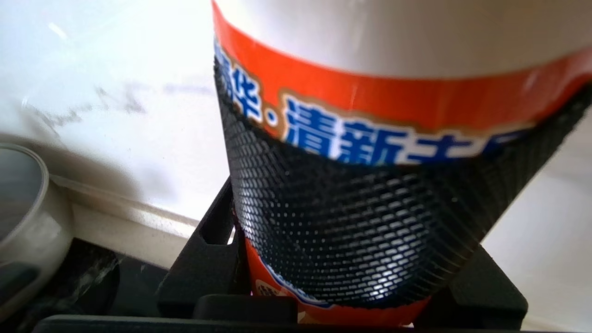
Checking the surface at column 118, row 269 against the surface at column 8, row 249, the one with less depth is the surface at column 8, row 249.
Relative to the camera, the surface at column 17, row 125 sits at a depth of 15 inches.
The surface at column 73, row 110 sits 14 inches from the camera.
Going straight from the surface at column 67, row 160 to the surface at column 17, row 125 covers 3 inches.
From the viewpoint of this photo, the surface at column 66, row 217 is 16 inches away.
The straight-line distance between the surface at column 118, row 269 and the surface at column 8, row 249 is 5 inches.
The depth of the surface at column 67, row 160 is 16 inches.
